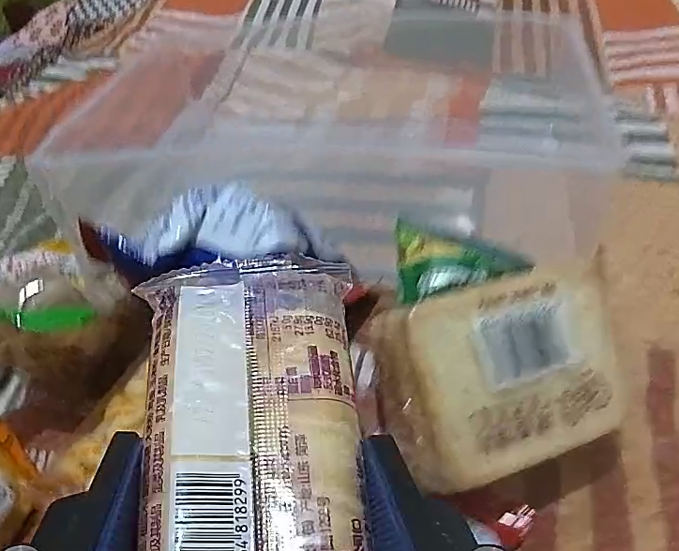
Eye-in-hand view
> I'd like to know which is nearer the camera: pixel (462,89) or pixel (183,388).
pixel (183,388)
> I'd like to know which is nearer the camera: pixel (417,69) or pixel (67,484).
pixel (67,484)
> How far does pixel (8,455) lie from the point of view of this shot, in cm?
18.0 cm
> What is the depth value of pixel (642,467), in cm?
17.3 cm
